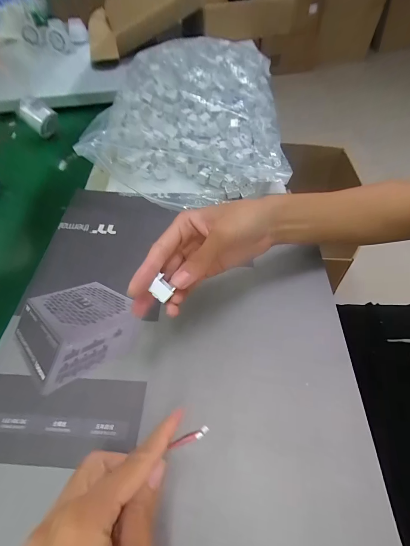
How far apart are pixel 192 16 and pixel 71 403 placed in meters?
0.87

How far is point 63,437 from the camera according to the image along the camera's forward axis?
0.741 ft

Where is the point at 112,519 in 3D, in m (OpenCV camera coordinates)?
(-0.045, 0.120, 0.125)

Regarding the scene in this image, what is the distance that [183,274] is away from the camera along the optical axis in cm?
21.5

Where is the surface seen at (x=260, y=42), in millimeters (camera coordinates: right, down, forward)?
(165, -692, 768)

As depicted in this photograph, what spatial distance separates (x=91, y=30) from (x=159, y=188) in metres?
0.94

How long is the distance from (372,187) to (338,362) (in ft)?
0.69

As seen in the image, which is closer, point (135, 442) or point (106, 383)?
point (135, 442)

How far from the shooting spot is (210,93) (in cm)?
42.1

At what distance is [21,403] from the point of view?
242 mm

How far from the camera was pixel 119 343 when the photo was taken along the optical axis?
10.76 inches

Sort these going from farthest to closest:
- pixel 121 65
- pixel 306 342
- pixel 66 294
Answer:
pixel 121 65
pixel 66 294
pixel 306 342

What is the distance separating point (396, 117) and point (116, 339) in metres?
1.01

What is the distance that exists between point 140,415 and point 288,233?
0.737 ft

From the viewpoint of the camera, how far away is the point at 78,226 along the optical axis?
1.210 feet

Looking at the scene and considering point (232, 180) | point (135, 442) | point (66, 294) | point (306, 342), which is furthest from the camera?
point (232, 180)

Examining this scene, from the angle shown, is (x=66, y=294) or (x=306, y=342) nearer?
(x=306, y=342)

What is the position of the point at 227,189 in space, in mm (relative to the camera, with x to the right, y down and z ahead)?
(35, -128, 392)

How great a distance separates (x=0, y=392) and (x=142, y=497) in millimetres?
188

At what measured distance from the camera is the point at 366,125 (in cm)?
77.4

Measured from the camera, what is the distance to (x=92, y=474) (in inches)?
6.16

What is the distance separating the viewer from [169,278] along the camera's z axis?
238 mm

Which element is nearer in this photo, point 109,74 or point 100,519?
point 100,519
